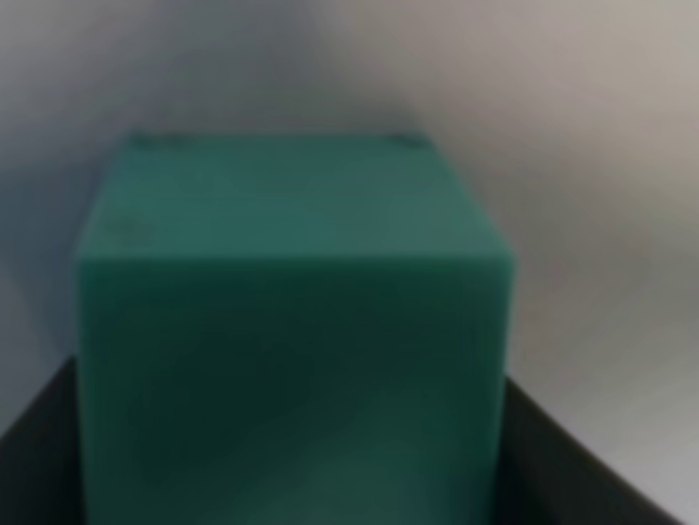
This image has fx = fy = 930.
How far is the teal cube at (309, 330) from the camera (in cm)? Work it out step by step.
Real size ≈ 4.1 cm
Edge pixels: (79, 330), (506, 330)
Size in the image = 506 - 79 = 427 px
Depth = focal length * real size / size in the image = 930 * 4.1 / 427 = 8.9 cm
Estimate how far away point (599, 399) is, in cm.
12.9
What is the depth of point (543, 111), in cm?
11.5
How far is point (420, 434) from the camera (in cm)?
9.2
